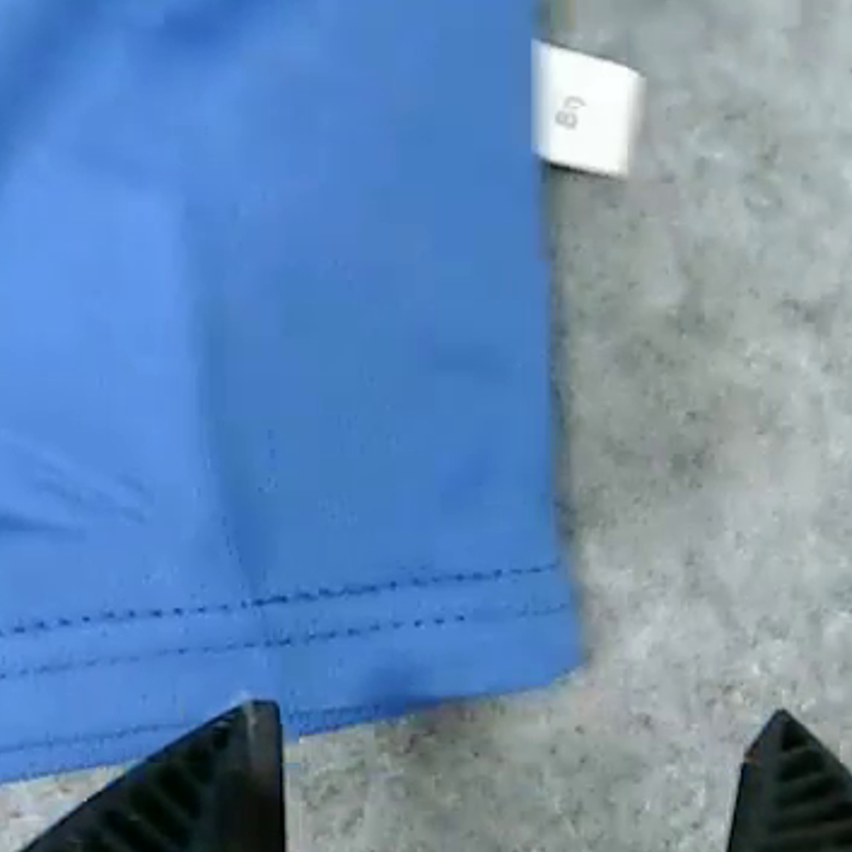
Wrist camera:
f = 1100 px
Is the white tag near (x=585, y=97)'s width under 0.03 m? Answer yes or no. Yes.
